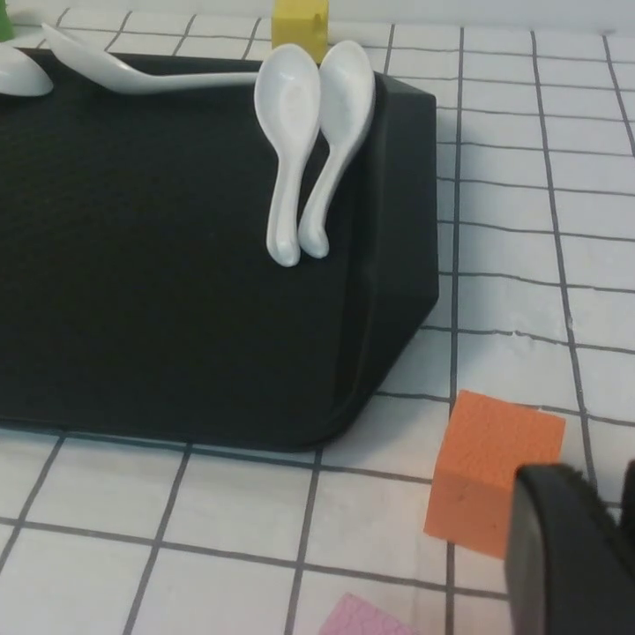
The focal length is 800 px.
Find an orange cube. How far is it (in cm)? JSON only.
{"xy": [500, 437], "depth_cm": 25.0}
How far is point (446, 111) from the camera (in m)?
0.485
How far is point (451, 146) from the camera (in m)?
0.455
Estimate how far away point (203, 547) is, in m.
0.267
